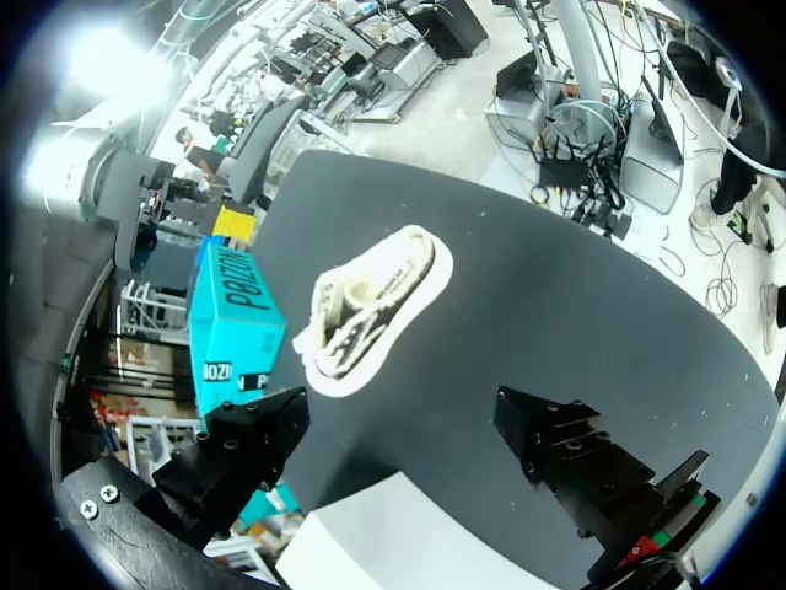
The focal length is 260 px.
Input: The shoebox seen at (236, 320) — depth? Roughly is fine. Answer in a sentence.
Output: The depth of the shoebox seen at (236, 320) is 41 centimeters.
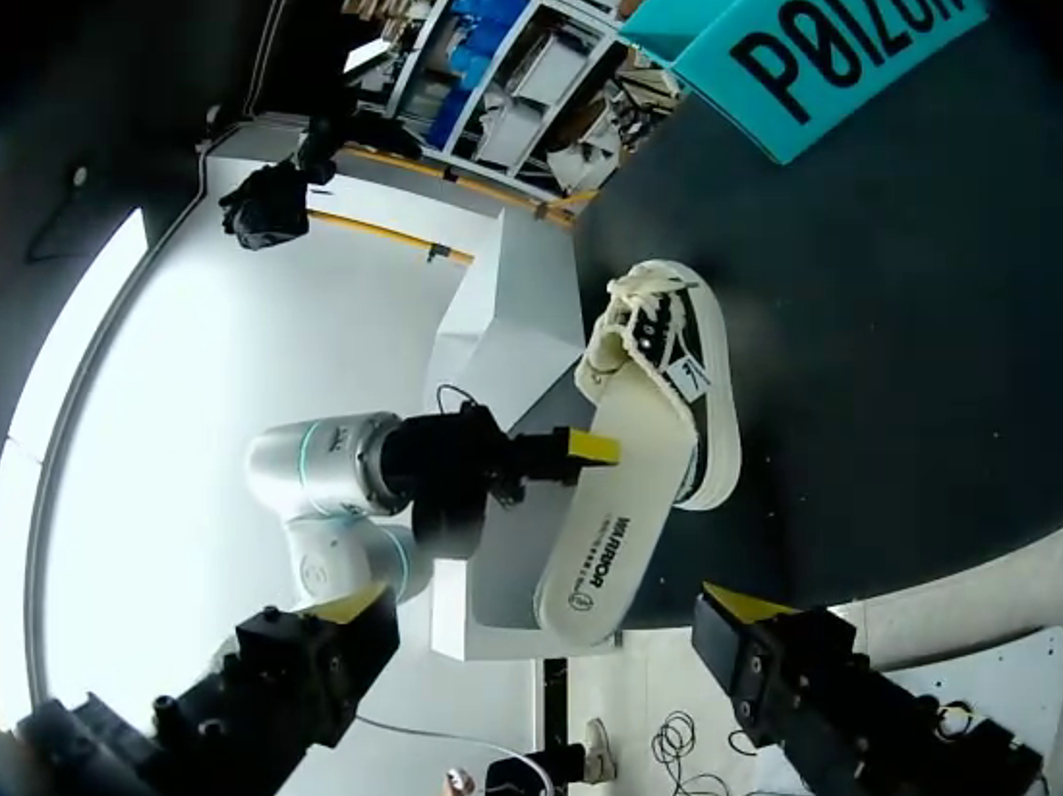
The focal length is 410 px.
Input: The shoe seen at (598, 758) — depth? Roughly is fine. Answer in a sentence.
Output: The depth of the shoe seen at (598, 758) is 121 centimeters.
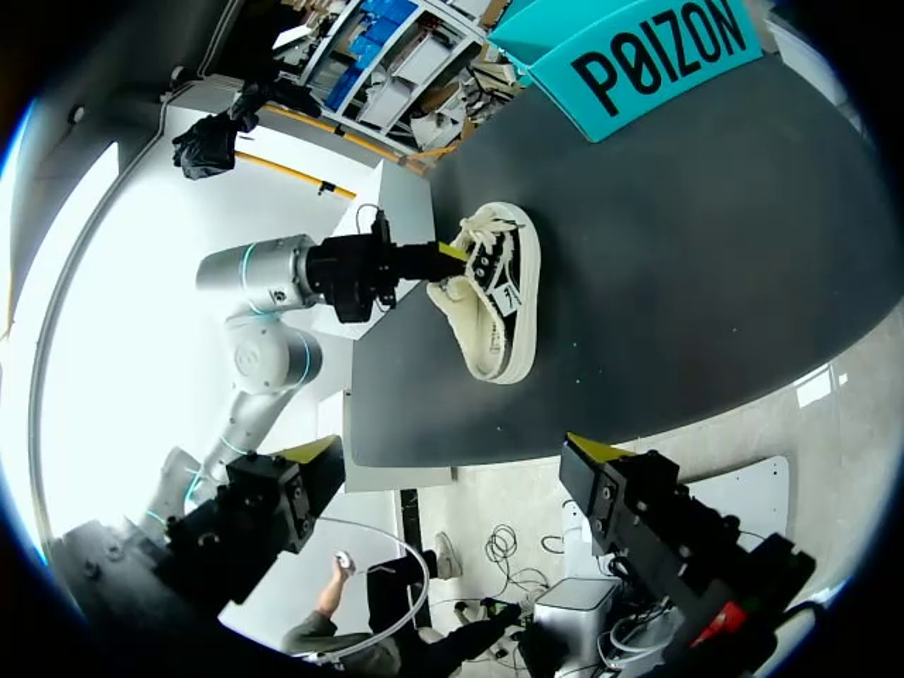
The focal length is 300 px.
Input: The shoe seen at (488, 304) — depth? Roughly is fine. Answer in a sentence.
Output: The depth of the shoe seen at (488, 304) is 33 centimeters.
